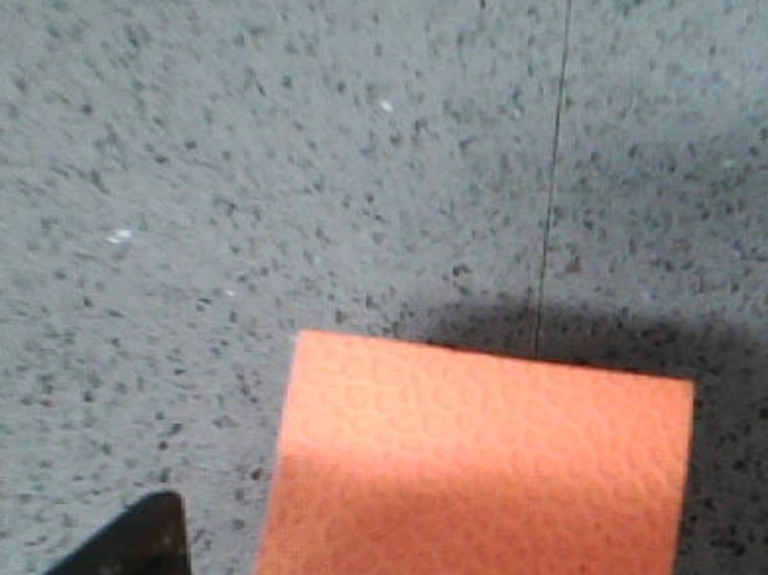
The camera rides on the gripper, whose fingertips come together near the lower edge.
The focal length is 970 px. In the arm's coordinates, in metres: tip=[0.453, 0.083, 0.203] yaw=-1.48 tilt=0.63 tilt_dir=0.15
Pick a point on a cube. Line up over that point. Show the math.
Cube: at (467, 556)
Where the gripper would land: (520, 553)
Gap right in the image ≈ -0.008 m
Gap up in the image ≈ 0.000 m
Image right, in the arm's axes = (cos(yaw), sin(yaw)) = (cos(-1.48), sin(-1.48)) = (0.091, -0.996)
Image up, in the arm's axes = (-sin(yaw), cos(yaw)) = (0.996, 0.091)
Move = gap right · image right + gap up · image up = -0.008 · (0.091, -0.996) + 0.000 · (0.996, 0.091) = (-0.001, 0.008) m
Goal = tip + move = (0.453, 0.083) + (-0.001, 0.008) = (0.452, 0.091) m
Length of the move = √((-0.001)² + 0.008²) = 0.008 m
Lined up before the move (within 0.02 m)? 0.008 < 0.02, so yes
